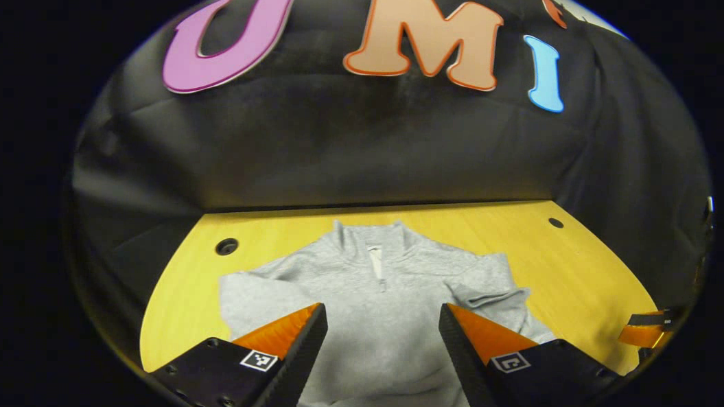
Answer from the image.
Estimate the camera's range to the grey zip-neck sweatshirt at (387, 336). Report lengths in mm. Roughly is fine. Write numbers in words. two hundred three millimetres
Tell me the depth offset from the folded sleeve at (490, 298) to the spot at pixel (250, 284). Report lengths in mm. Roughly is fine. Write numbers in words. thirty-nine millimetres
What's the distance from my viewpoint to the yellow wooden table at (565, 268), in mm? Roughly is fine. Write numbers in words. three hundred two millimetres
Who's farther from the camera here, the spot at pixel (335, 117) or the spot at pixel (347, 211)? the spot at pixel (347, 211)
